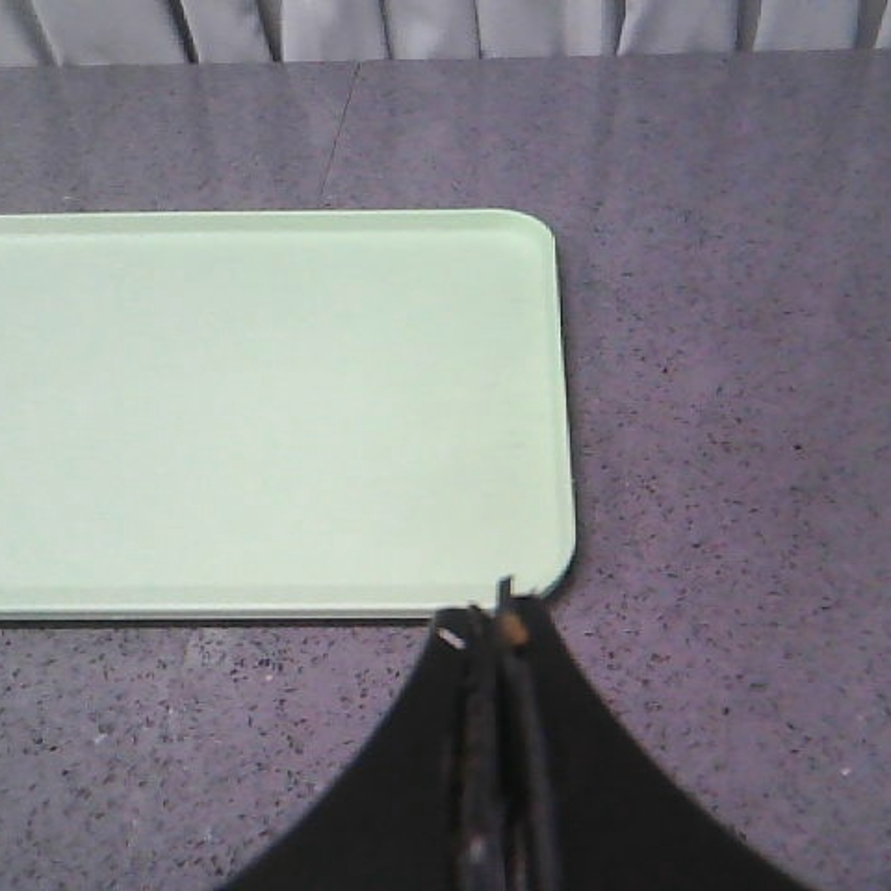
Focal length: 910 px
Relative to the jaws, the side-to-side position of the light-green tray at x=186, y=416 is 132 mm left.
The light-green tray has a depth from the camera of 402 mm.
